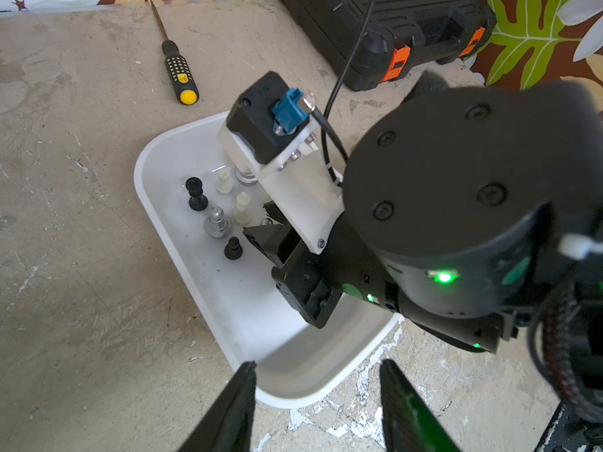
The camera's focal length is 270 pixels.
[request] Is the spot at pixel (478, 52) at a shallower depth than the spot at pixel (294, 319)? (yes/no)
[reply] No
[request] Find the real distance, not the image one, between the spot at pixel (517, 213) and the spot at pixel (294, 319). (Unit: inches) Round it. Reply in plain English.
[reply] Close to 9 inches.
[request] Give me the direct distance from the spot at pixel (294, 213) to the spot at pixel (457, 208). (Unit: inches) Round it. Reply in plain English.
[reply] Around 4 inches, point to point.
[request] Is the spot at pixel (294, 213) further away from the camera than the spot at pixel (536, 102)? (yes/no)
[reply] Yes
[request] Depth reading at the spot at pixel (48, 120), in inches? Round it. Reply in plain English.
[reply] Looks like 12 inches.
[request] Estimate the distance between the camera and the spot at pixel (457, 208). (Unit: inches) Round it. Reply in plain English.
[reply] Somewhere near 3 inches.
